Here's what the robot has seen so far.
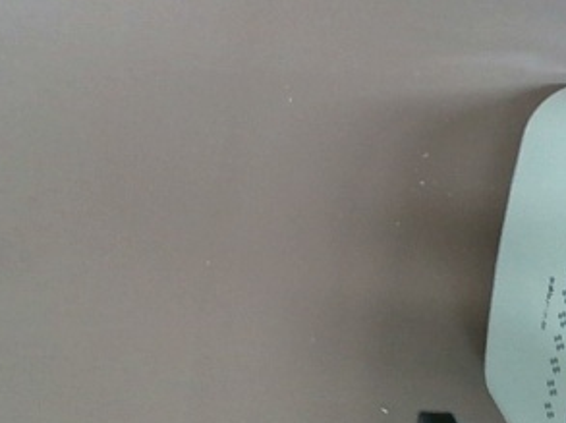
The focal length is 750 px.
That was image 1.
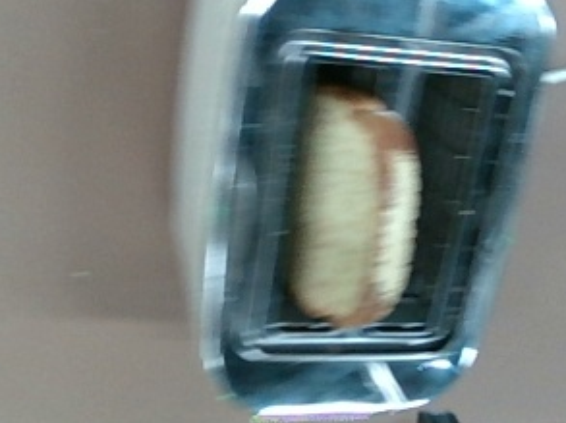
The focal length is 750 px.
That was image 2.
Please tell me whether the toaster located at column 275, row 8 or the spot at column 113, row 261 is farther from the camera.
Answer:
spot at column 113, row 261
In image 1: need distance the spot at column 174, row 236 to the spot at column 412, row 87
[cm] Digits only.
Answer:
20.1
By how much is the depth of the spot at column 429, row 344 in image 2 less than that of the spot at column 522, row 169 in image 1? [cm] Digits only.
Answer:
10.2
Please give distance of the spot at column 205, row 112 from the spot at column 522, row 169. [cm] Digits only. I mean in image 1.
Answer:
22.0
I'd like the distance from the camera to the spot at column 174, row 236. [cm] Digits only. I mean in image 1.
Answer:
54.8
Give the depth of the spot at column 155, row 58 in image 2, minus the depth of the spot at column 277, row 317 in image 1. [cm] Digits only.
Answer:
-7.9
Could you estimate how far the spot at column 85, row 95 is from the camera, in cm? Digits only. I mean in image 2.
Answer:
48.4
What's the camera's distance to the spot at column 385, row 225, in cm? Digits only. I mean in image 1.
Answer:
54.7
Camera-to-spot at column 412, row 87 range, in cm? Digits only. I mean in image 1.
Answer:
52.5
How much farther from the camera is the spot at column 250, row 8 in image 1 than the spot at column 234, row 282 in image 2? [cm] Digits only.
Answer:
14.6
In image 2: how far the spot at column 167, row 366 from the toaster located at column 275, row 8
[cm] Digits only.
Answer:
35.1
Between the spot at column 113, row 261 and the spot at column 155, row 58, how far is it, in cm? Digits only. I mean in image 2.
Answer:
15.1
